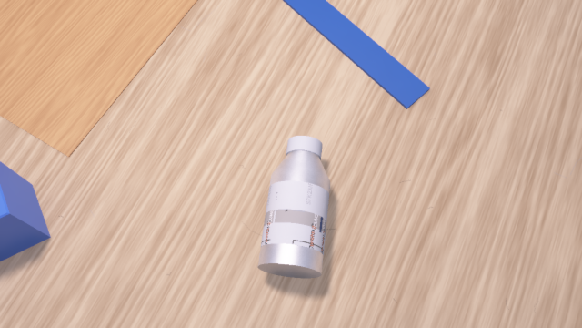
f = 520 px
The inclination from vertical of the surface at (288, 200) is 76 degrees.
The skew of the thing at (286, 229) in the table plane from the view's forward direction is 11 degrees.
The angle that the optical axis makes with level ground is 67 degrees.
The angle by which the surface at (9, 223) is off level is 90 degrees.
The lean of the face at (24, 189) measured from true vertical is 0 degrees.
